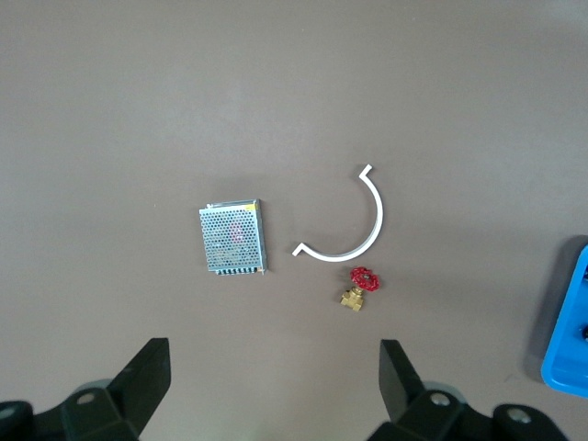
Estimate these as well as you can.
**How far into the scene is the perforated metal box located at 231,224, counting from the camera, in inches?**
23.9 in

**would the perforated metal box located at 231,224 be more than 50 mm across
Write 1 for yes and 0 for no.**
1

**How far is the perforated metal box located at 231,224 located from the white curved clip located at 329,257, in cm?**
17.5 cm

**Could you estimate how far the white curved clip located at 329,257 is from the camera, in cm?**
60.8 cm

